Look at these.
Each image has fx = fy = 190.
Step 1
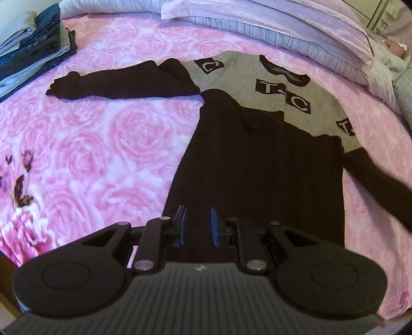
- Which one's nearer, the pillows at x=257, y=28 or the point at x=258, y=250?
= point at x=258, y=250
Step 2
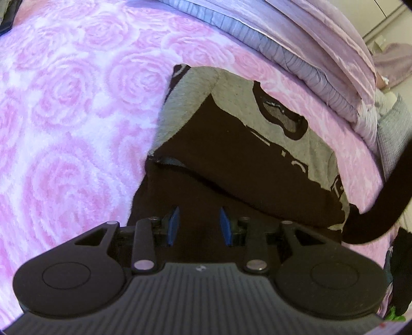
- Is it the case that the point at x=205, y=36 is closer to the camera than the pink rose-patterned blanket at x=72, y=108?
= no
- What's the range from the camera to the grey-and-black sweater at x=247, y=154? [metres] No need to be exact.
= 0.24
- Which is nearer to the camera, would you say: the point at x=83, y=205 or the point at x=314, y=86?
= point at x=83, y=205
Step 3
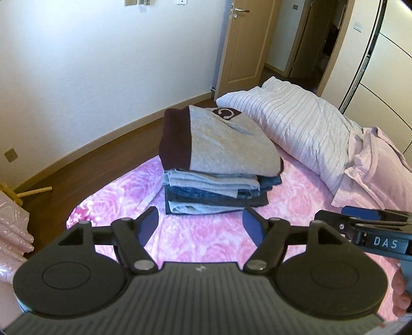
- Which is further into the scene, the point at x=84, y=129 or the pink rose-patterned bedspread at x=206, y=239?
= point at x=84, y=129
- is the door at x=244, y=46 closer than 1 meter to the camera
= no
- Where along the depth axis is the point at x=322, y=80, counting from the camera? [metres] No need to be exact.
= 1.73
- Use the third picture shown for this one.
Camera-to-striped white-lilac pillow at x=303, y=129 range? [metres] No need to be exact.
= 0.75
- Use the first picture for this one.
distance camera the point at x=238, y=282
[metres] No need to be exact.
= 0.05
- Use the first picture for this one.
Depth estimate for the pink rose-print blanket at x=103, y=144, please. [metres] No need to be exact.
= 0.31
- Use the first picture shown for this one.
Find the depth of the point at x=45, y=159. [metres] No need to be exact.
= 0.27
